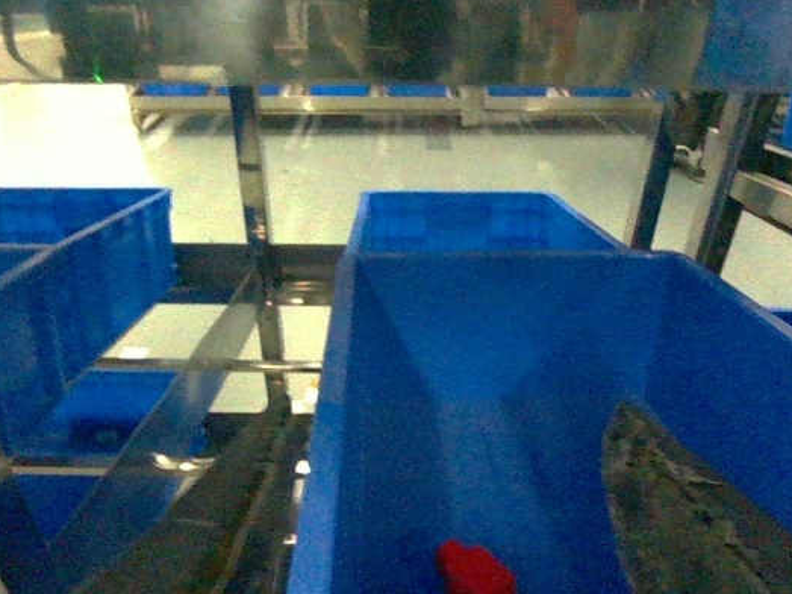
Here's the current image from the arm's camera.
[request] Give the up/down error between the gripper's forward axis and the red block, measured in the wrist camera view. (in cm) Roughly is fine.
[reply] down 31 centimeters
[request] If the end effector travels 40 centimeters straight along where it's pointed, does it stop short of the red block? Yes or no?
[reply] no
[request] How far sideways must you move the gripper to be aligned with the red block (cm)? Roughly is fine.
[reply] right 5 centimeters
